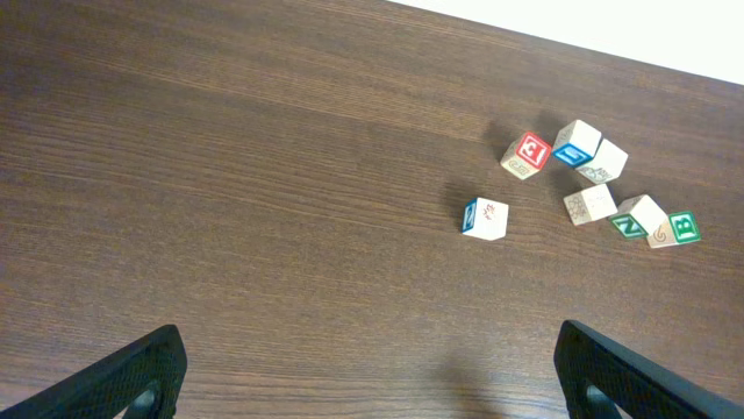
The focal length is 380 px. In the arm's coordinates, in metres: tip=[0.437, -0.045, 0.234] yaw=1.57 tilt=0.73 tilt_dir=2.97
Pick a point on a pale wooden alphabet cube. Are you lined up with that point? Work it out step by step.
Pale wooden alphabet cube: pixel (589, 204)
Where the gripper would land if lowered straight down: (326, 320)
Offset right in the image ≈ 0.248 m
Offset up in the image ≈ 0.109 m
Image right, in the arm's axes = (cos(yaw), sin(yaw)) = (cos(1.57), sin(1.57)) = (0.001, 1.000)
Image up, in the arm's axes = (-sin(yaw), cos(yaw)) = (-1.000, 0.001)
Move = offset right · image right + offset up · image up = 0.248 · (0.001, 1.000) + 0.109 · (-1.000, 0.001) = (-0.109, 0.248) m
Goal = tip + move = (0.437, -0.045) + (-0.109, 0.248) = (0.328, 0.203) m
Length of the move = √((-0.109)² + 0.248²) = 0.271 m
Lined up (within 0.02 m)? 0.271 ≥ 0.02, so no
